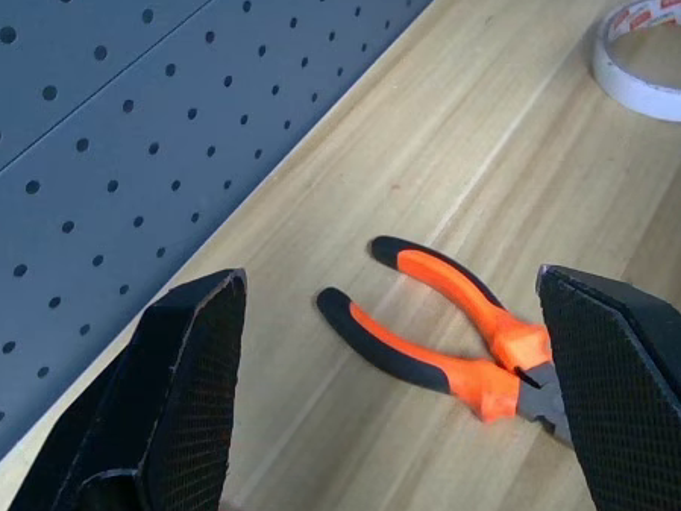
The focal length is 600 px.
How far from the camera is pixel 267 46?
0.312 metres

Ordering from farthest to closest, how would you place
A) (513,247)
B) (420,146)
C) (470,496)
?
(420,146) → (513,247) → (470,496)

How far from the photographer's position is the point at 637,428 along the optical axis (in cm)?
7.2

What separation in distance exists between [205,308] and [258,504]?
0.589 feet

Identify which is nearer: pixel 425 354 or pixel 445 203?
pixel 425 354

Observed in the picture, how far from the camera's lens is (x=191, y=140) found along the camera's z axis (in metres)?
0.296

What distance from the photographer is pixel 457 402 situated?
24.9 cm

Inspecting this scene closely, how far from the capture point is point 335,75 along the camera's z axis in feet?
1.177

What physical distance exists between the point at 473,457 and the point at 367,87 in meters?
0.227

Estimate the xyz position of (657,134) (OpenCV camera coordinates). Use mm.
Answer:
(167, -64, 311)

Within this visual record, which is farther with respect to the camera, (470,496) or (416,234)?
(416,234)

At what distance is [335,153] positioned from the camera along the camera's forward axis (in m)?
0.337

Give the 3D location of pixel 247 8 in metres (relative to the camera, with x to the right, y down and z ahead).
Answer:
(-0.046, -0.123, 0.292)

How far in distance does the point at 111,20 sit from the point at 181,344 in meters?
0.201

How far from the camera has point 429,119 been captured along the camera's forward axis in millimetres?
341

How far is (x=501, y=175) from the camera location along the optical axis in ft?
1.020

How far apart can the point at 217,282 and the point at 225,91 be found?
227 mm

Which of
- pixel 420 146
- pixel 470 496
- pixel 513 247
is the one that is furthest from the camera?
pixel 420 146

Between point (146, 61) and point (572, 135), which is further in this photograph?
point (572, 135)

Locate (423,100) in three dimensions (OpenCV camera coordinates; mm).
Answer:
(49, -92, 351)

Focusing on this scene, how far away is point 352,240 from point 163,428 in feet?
0.789

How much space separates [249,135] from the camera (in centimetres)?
32.4

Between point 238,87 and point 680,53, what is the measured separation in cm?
25.4
